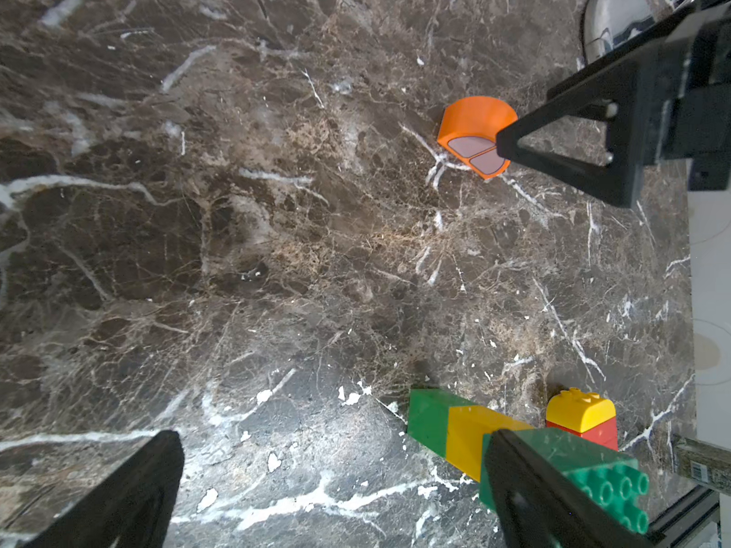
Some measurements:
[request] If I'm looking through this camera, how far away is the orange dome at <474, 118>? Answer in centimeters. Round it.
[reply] 25
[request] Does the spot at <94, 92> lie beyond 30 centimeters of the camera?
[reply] no
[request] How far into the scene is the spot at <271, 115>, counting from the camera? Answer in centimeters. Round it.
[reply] 19
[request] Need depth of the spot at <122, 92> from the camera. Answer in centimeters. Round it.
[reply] 15
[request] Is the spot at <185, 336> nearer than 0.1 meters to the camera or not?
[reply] no
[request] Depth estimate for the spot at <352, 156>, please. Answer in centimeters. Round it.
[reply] 22
